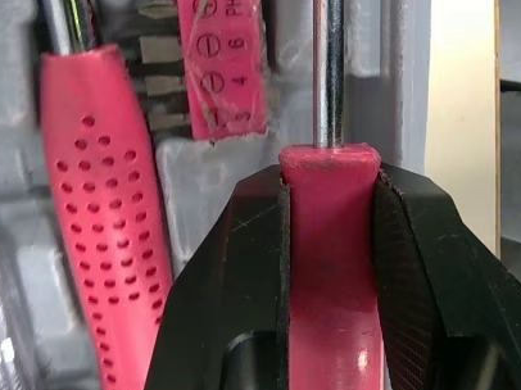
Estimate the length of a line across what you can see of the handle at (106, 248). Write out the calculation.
Real size ~ 2.1 cm
Endpoints: (69, 255), (166, 239)
Size in the image = sqrt((166 - 69)**2 + (255 - 239)**2) = 98 px
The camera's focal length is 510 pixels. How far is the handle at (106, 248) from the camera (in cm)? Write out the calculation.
Depth = focal length * real size / size in the image = 510 * 2.1 / 98 = 10.9 cm
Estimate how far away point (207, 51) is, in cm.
10.3
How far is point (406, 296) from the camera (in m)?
0.07
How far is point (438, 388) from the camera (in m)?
0.06
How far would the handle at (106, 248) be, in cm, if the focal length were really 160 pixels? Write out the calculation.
Depth = focal length * real size / size in the image = 160 * 2.1 / 98 = 3.4 cm
